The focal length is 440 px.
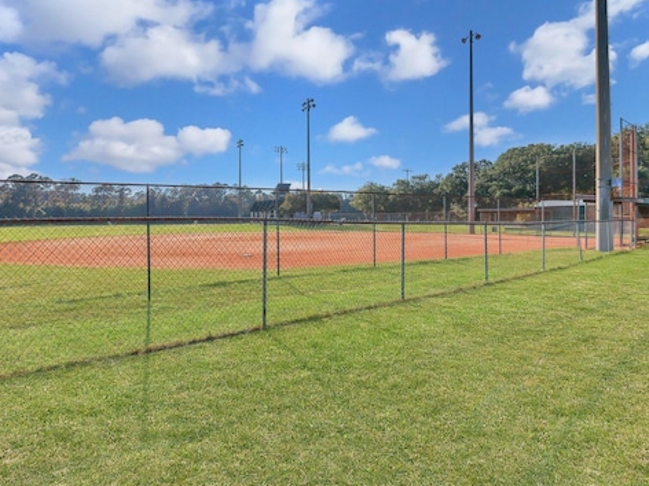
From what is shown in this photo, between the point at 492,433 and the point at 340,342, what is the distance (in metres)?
2.36

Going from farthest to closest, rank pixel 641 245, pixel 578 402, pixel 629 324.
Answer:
pixel 641 245 > pixel 629 324 > pixel 578 402

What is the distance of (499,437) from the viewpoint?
10.3 ft

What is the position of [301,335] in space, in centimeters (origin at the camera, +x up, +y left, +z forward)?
(-118, 30, 561)

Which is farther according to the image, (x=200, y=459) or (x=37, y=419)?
(x=37, y=419)

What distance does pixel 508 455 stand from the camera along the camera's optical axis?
2916mm

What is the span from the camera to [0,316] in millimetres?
6550

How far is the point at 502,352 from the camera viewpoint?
5.02 m

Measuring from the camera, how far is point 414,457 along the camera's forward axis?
2.86 m

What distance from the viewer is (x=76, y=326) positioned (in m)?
6.05

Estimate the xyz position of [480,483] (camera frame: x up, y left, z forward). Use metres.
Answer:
(-1.40, -0.90, 2.62)

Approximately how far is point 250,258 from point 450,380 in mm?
12206

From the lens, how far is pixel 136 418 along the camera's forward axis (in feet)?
11.0

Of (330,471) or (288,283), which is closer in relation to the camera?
(330,471)

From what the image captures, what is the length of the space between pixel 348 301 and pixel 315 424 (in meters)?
4.55

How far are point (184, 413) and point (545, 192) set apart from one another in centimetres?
7612

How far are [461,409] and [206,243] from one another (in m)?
20.4

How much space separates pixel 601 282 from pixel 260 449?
9.56 metres

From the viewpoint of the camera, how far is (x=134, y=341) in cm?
533

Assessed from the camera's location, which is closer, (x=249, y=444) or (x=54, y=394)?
(x=249, y=444)

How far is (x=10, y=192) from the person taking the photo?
43.1 ft

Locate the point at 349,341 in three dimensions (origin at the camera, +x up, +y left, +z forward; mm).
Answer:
(-1200, -303, 5389)

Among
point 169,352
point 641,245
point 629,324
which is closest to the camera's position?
point 169,352
